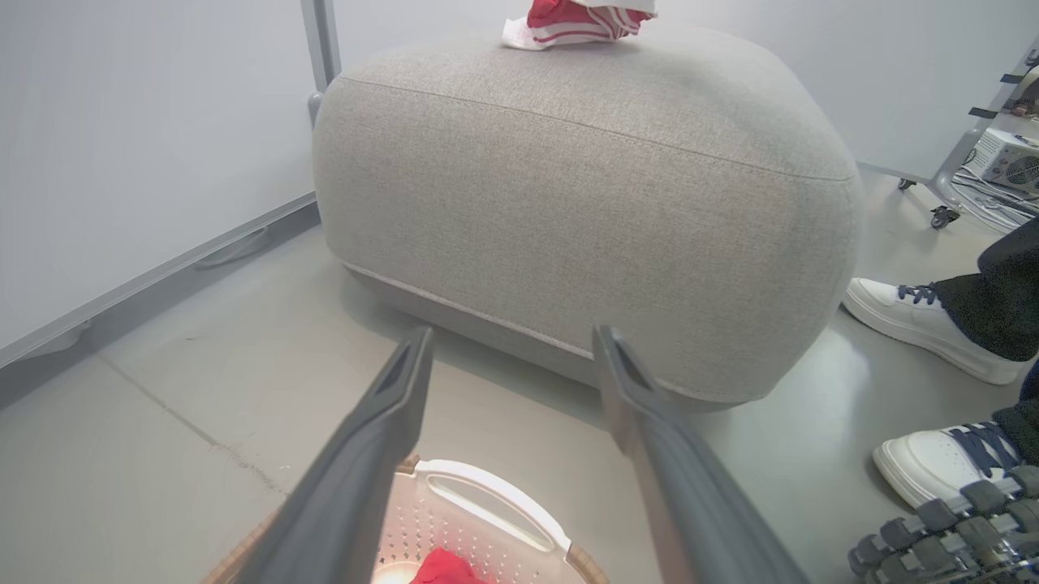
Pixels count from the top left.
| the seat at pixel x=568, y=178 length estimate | 53.1cm. |
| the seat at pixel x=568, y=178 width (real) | 36.6cm. |
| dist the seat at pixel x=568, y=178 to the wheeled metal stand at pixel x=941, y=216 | 134.9cm. |
